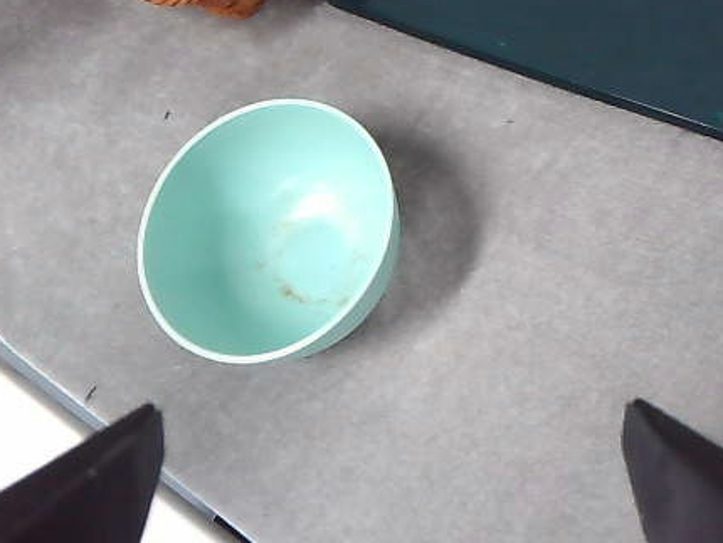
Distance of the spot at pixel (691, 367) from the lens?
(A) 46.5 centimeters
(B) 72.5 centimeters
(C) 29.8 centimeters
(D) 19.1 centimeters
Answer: (C) 29.8 centimeters
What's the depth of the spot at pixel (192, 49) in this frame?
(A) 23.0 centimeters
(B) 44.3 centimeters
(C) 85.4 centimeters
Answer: (B) 44.3 centimeters
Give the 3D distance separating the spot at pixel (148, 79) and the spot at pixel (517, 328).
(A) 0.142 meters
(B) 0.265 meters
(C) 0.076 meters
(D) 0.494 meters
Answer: (B) 0.265 meters
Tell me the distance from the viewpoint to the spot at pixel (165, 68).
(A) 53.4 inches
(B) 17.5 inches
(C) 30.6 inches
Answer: (B) 17.5 inches
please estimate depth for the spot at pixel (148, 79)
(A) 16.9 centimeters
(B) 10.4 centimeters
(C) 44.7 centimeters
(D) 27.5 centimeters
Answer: (C) 44.7 centimeters
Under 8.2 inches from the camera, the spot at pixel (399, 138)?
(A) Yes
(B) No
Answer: (B) No
